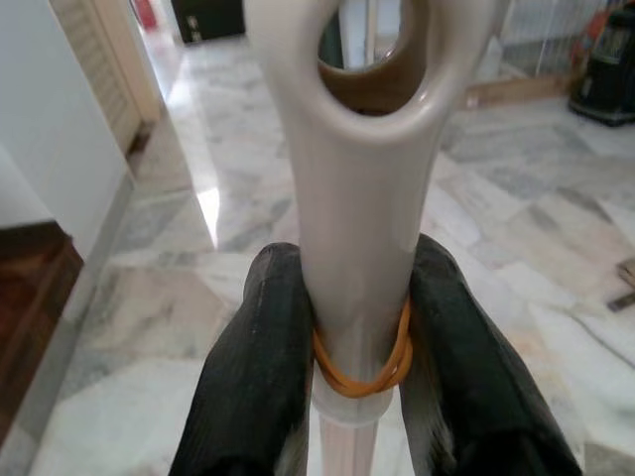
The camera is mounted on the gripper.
the surface at <561, 281> z-depth ... 40.6 inches
Euclidean distance the surface at <561, 281> to the surface at <192, 325> ... 37.2 inches
the surface at <587, 325> distance from lens ... 36.6 inches
Distance (the surface at <610, 368>, the surface at <587, 325>) ... 4.1 inches
depth diff the surface at <51, 428> - the surface at <416, 290> ... 31.3 inches
the surface at <610, 368> observed depth ... 33.6 inches
